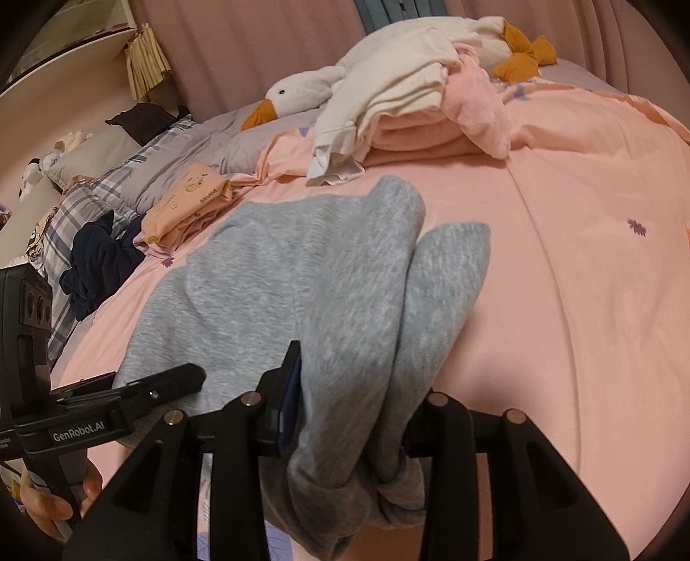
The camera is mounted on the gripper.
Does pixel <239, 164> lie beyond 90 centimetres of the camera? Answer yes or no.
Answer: No.
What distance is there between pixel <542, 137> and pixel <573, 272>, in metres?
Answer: 0.240 metres.
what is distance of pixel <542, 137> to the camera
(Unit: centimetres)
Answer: 24.4 centimetres.
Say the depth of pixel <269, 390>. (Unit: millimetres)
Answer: 83 millimetres.
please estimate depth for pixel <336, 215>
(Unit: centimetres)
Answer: 18.8 centimetres.
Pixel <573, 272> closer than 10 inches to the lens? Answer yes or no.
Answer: Yes.
